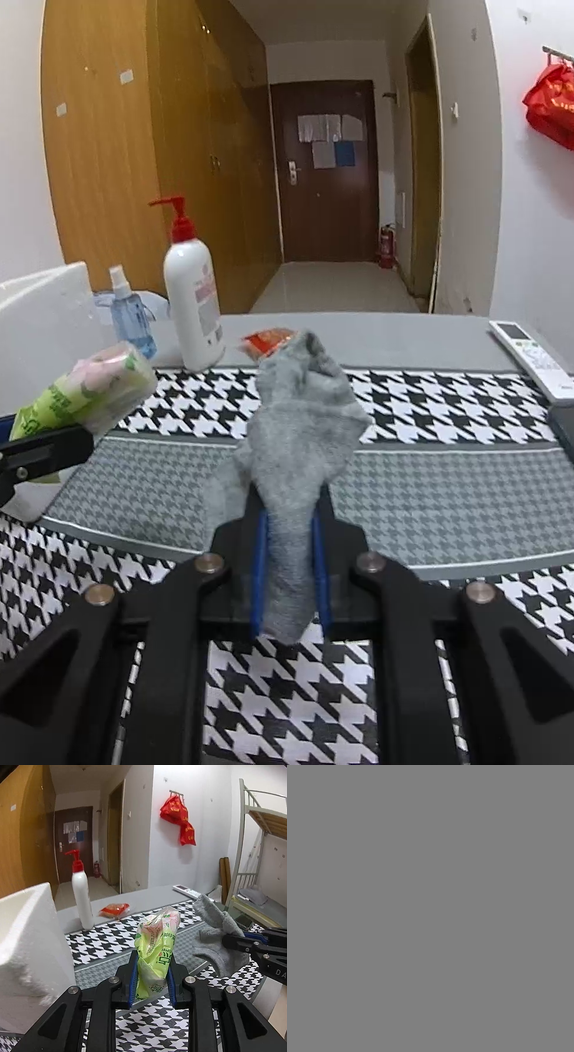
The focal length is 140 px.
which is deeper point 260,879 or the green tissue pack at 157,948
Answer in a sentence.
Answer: Of the pair point 260,879 and the green tissue pack at 157,948, the one farther out is point 260,879.
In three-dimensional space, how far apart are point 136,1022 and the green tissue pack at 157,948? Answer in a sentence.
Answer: The distance separating point 136,1022 and the green tissue pack at 157,948 is roughly 139 mm.
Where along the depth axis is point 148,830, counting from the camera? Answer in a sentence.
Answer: Relative to the camera, point 148,830 sits at a depth of 1238 mm.
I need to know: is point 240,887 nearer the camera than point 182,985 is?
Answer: nope
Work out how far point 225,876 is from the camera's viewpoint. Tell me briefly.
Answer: The scene depth at point 225,876 is 2006 mm.
